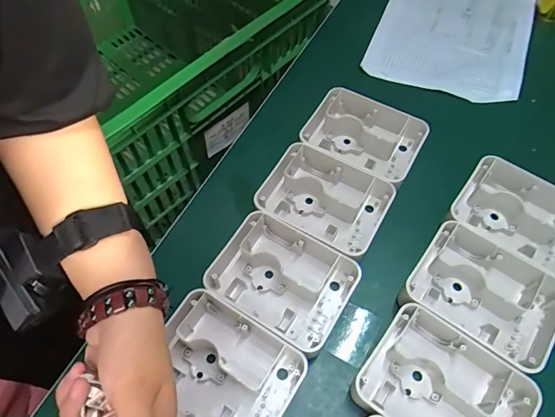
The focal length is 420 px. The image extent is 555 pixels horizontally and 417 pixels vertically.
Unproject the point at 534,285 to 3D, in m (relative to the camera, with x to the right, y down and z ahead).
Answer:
(0.246, 0.073, 0.409)

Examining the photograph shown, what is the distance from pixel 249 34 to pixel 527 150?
0.480 metres

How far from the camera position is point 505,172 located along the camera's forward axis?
450 mm

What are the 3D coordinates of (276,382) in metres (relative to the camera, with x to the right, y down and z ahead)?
(-0.001, 0.158, 0.386)

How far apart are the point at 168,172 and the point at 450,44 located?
428 mm

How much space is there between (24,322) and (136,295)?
0.082 metres

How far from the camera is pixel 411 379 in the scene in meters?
0.383

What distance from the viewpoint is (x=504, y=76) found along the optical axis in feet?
1.818

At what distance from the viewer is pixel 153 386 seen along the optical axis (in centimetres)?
25.5

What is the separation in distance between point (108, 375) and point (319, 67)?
0.545 m

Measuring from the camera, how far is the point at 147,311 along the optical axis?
10.74 inches

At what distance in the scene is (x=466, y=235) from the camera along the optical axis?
0.421 m

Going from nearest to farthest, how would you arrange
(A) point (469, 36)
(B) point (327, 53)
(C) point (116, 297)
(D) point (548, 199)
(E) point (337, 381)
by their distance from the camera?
(C) point (116, 297) → (E) point (337, 381) → (D) point (548, 199) → (A) point (469, 36) → (B) point (327, 53)

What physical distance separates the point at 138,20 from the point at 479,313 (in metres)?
1.035

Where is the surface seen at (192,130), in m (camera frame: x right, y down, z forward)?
(-0.114, -0.104, 0.569)

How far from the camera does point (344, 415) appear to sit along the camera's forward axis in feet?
1.236

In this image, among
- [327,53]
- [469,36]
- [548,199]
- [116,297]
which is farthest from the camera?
[327,53]

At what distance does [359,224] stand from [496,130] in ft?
1.247

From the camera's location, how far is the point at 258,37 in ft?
1.751

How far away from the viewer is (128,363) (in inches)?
9.99

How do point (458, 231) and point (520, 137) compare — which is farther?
point (520, 137)

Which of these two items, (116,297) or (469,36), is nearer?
(116,297)

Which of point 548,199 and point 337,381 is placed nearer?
point 337,381
